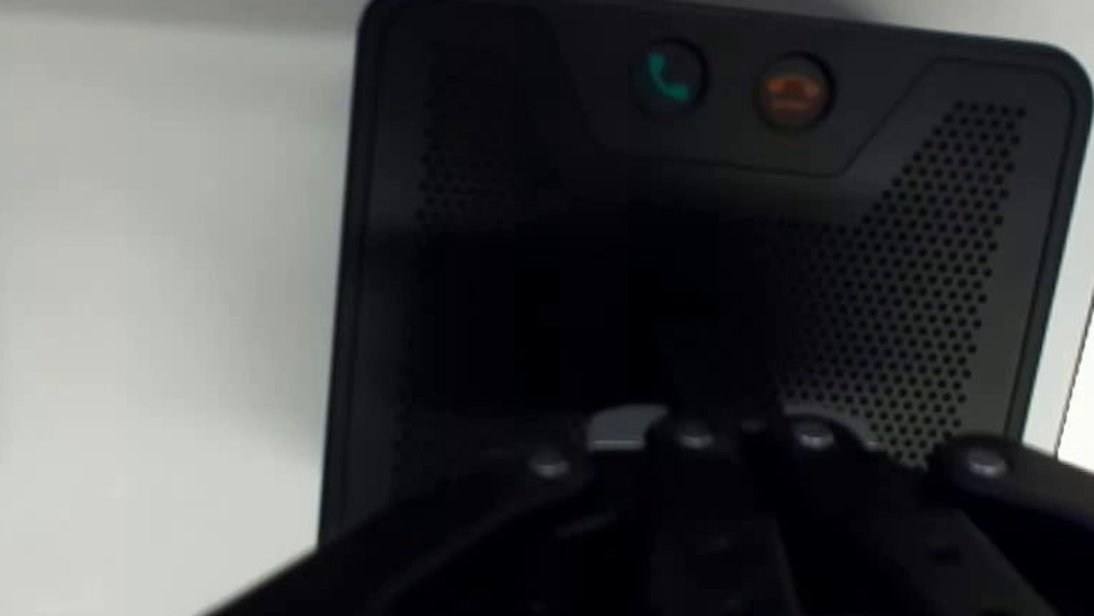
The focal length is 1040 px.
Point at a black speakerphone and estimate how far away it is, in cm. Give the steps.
Location: (675, 213)
Endpoints: (339, 254), (1049, 313)
Span in the image = √((1049 − 339)² + (313 − 254)²) = 712 px
Physical span ≈ 11.6 cm
Depth = focal length × physical span ÷ span in the image = 1040 × 11.6 ÷ 712 = 16.9 cm
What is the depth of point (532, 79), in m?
0.16
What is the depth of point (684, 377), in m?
0.14
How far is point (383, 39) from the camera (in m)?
0.16
